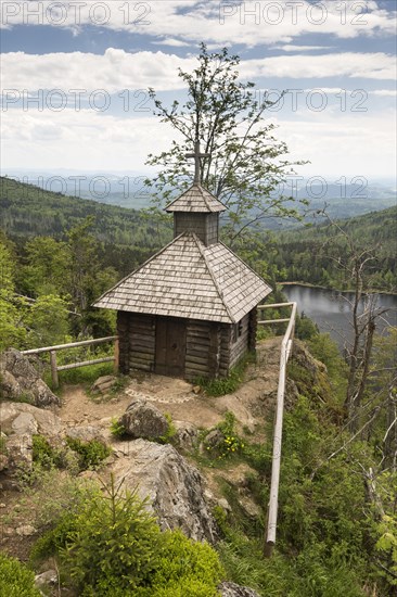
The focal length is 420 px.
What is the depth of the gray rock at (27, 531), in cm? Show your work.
Edge pixels: (15, 532), (36, 529)
True size ≈ 28.5 cm
Size in the image = √((36 − 15)² + (532 − 529)²) = 21 px
Depth = focal length × true size ÷ size in the image = 420 × 28.5 ÷ 21 = 570.0 cm
